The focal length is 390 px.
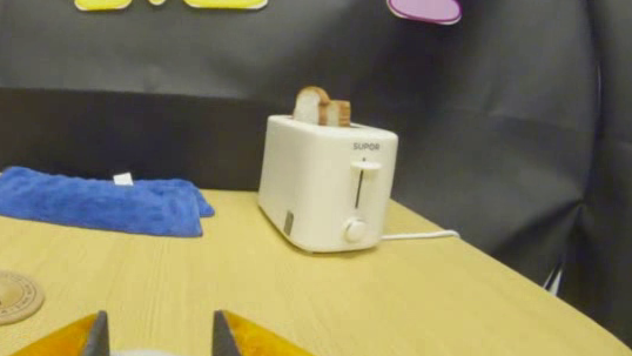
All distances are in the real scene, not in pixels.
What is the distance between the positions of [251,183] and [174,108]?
0.217 meters

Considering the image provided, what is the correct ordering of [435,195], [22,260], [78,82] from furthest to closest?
[435,195] > [78,82] > [22,260]

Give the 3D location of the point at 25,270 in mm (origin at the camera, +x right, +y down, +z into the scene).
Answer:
(-264, 104, 278)

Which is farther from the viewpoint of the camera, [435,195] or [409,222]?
[435,195]

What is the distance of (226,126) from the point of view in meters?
0.690

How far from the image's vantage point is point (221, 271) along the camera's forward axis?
15.11 inches

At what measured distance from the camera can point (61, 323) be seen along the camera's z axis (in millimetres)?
222

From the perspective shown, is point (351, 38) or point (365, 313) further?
point (351, 38)

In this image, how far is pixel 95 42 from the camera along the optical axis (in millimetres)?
606

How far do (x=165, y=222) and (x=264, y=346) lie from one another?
0.407m

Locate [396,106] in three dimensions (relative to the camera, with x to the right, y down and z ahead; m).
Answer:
(0.163, -0.150, 0.727)

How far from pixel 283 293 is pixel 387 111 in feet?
1.580

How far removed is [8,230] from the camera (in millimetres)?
351

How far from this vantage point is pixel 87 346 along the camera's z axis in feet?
0.324

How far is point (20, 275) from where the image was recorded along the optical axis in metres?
0.262

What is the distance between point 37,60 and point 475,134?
907 millimetres

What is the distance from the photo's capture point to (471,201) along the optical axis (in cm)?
79.3
